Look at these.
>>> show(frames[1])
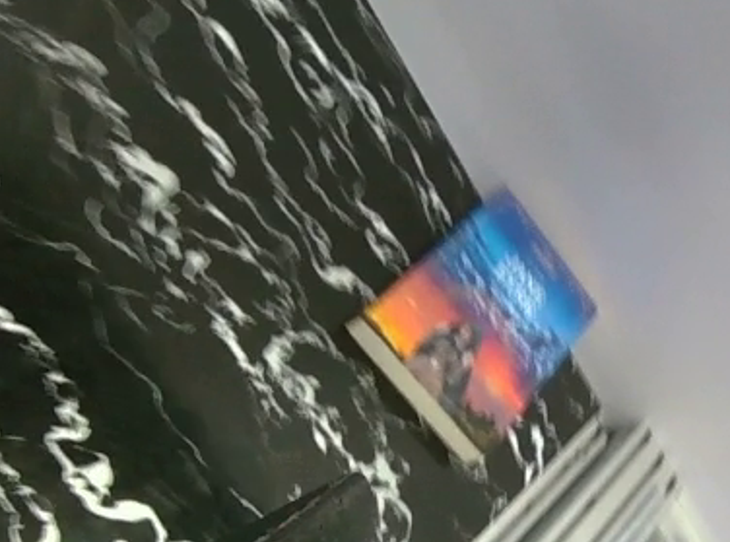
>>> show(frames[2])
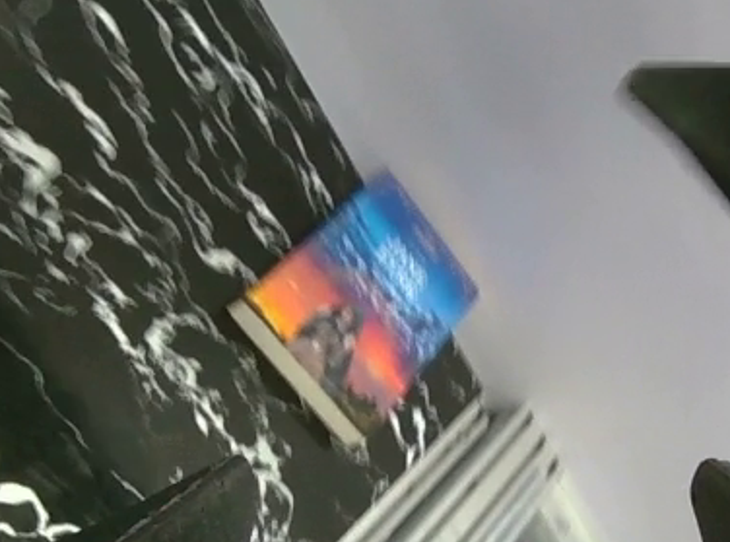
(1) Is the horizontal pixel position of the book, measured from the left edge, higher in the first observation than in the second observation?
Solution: yes
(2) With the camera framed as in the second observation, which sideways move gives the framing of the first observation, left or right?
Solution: left
